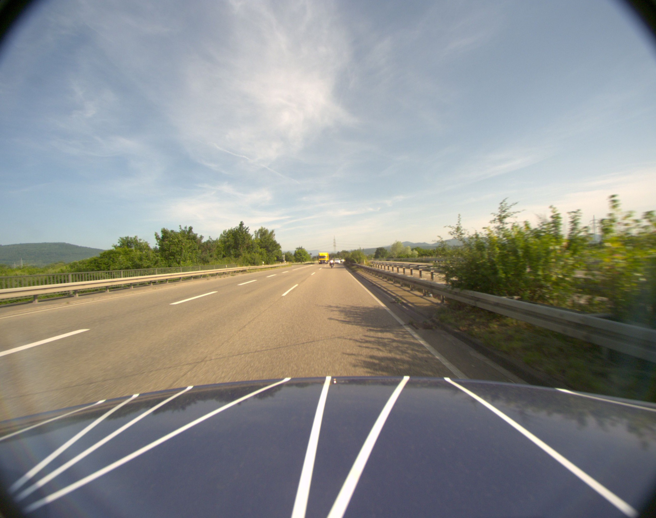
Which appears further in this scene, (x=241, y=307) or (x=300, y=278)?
(x=300, y=278)

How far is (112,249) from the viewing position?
42438 millimetres

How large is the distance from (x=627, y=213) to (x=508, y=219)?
85.4 inches

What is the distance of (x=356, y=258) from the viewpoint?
2927 centimetres

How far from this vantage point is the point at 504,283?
3.82 meters

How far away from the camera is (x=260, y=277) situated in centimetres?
2070

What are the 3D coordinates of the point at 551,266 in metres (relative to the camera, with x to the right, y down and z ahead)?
(3.52, 0.08, 3.64)

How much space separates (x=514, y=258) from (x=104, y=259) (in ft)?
186

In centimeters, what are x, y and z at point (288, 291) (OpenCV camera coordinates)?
(-208, 150, 1168)

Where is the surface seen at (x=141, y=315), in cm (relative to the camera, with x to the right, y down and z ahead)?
(-592, 171, 726)

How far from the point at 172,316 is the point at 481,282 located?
27.8ft

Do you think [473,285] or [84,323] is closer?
[473,285]

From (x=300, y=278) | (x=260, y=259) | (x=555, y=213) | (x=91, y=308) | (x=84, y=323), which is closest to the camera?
(x=555, y=213)

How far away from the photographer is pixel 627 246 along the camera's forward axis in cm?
247

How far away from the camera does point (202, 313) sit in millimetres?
7490

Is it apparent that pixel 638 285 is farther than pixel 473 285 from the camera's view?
No

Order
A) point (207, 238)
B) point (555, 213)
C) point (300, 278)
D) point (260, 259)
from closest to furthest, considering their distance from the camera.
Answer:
1. point (555, 213)
2. point (300, 278)
3. point (207, 238)
4. point (260, 259)

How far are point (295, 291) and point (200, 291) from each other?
537 cm

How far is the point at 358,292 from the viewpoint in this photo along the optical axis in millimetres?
10729

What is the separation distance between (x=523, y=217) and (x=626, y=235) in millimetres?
2110

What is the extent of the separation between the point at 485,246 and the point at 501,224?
1.74 feet

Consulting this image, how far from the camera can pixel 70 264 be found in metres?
54.1

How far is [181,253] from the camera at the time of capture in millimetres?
24605
